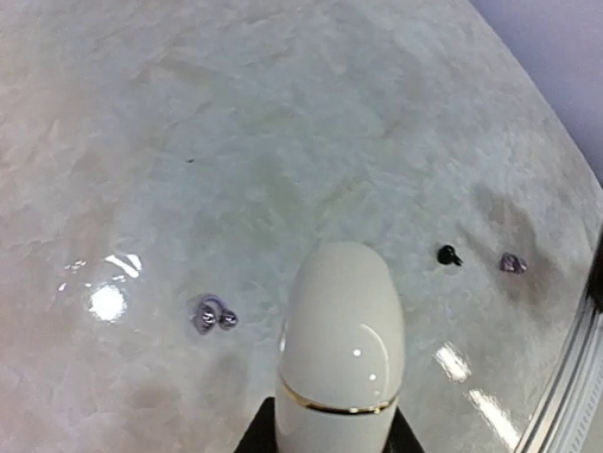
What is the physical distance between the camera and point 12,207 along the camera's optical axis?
0.230 meters

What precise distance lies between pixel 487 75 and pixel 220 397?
0.542 metres

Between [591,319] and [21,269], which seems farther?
[591,319]

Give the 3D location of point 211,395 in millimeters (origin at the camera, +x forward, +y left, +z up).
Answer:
(252, 61, -113)

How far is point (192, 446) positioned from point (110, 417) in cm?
5.6

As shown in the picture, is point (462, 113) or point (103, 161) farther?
point (462, 113)

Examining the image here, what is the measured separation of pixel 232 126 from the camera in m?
0.320

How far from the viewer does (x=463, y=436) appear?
0.320 meters

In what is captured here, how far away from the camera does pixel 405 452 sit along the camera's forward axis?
0.071 meters

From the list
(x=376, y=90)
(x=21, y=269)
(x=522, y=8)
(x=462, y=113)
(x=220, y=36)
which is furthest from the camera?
(x=522, y=8)

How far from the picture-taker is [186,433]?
0.237m

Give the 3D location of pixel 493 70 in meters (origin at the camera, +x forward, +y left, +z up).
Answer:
(0.537, -0.291, 0.236)

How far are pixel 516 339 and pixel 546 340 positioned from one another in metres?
0.062

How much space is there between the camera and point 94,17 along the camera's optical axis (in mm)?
294

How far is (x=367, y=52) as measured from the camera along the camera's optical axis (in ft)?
1.381

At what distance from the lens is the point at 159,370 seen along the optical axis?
9.58 inches

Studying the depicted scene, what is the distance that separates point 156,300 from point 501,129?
1.550ft

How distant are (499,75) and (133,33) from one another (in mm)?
514

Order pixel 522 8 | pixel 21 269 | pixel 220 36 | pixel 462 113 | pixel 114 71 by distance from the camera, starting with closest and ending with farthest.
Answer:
pixel 21 269, pixel 114 71, pixel 220 36, pixel 462 113, pixel 522 8

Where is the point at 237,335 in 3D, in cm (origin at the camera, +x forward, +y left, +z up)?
(27.2, 4.4, -7.6)

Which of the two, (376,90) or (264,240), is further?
(376,90)

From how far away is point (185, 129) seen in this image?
30.2 centimetres

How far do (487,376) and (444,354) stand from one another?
64 millimetres
